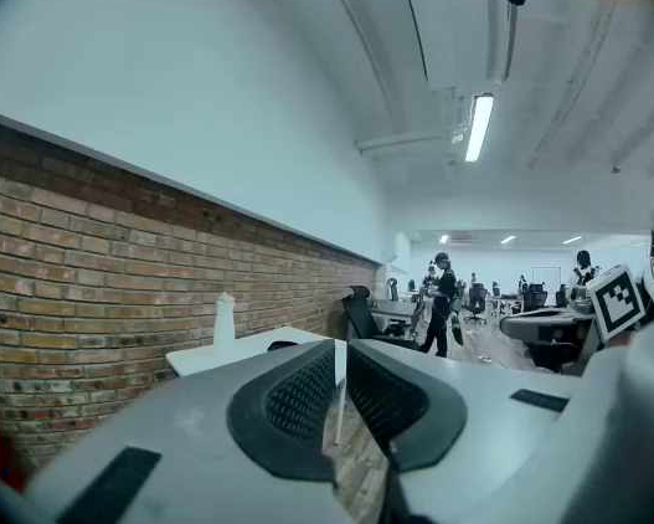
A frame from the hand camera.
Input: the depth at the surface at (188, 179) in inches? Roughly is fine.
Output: About 24 in
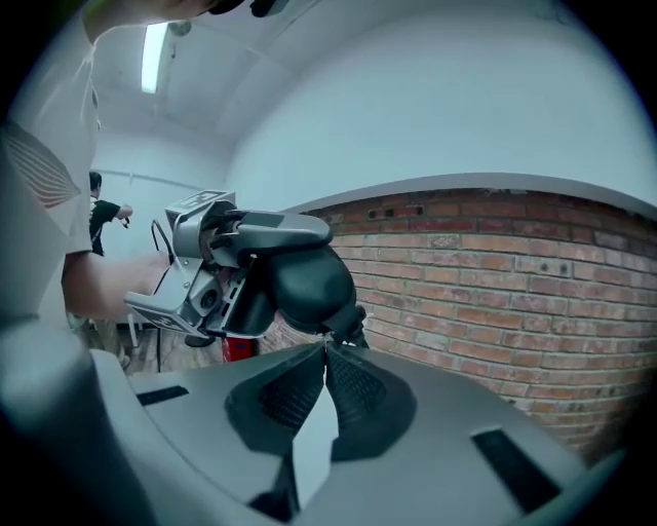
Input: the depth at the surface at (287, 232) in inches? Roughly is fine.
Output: About 5 in
